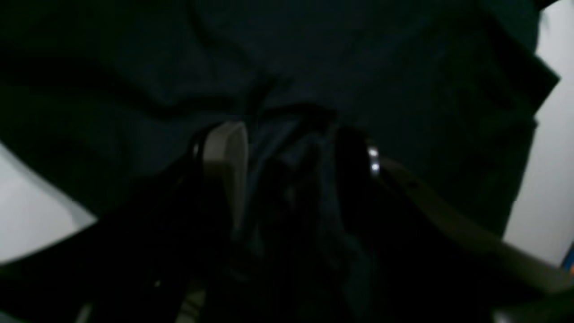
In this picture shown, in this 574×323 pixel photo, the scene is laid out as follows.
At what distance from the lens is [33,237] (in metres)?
0.15
